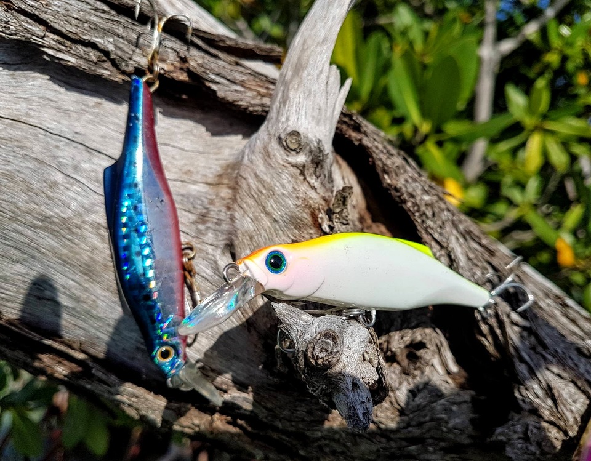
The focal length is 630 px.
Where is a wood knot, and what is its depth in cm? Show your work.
Position in the image: (324, 349)
Opposite edges: (313, 366), (336, 332)
Span in pixels = sqrt((336 - 313)^2 + (366 - 332)^2) = 41 px
Real span: about 1.3 cm
Depth = focal length * real span / span in pixels = 630 * 1.3 / 41 = 20.0 cm
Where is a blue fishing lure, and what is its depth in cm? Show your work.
Position in the image: (151, 245)
Opposite edges: (131, 80), (175, 386)
Span in pixels = sqrt((175 - 131)^2 + (386 - 80)^2) = 309 px
Real span: about 11.5 cm
Depth = focal length * real span / span in pixels = 630 * 11.5 / 309 = 23.4 cm
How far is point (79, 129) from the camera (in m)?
0.248
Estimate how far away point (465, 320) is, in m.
0.260
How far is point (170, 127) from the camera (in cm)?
26.5
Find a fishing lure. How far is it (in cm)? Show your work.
Position in the image: (344, 277)
Opposite edges: (181, 324), (519, 284)
Span in pixels = sqrt((519 - 181)^2 + (324 - 284)^2) = 340 px
Real span: about 11.9 cm
Depth = focal length * real span / span in pixels = 630 * 11.9 / 340 = 22.1 cm
